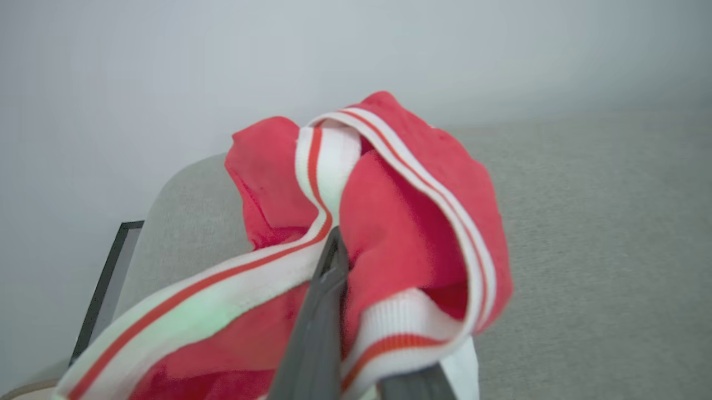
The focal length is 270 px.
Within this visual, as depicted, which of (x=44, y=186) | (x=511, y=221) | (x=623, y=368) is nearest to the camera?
(x=623, y=368)

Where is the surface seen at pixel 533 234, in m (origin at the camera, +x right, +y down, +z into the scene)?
(0.171, 0.041, 0.261)

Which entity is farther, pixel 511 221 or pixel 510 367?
pixel 511 221

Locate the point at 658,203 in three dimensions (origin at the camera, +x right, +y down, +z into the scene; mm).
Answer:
(318, 12, 273)

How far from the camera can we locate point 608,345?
7.80 inches

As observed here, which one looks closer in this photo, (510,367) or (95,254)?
(510,367)

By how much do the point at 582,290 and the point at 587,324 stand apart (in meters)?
0.028

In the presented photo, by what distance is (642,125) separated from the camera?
0.360m

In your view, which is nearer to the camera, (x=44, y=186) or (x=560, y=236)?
(x=560, y=236)

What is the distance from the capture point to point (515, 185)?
0.301 m

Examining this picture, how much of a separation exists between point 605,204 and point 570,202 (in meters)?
0.036

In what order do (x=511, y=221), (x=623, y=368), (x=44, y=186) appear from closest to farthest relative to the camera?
(x=623, y=368) < (x=511, y=221) < (x=44, y=186)

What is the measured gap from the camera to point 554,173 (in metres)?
0.310

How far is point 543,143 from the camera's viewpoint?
34.5cm

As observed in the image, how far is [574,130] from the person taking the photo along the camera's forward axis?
36.0 centimetres

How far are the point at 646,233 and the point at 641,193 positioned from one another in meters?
0.057

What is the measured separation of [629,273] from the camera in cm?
22.9

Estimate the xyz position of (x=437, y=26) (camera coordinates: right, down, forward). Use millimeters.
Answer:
(115, -228, 376)

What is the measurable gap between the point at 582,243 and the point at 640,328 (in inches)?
3.02

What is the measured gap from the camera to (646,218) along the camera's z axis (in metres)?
0.262

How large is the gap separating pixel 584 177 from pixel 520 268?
0.505ft

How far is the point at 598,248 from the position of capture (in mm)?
245

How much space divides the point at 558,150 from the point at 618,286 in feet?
0.572
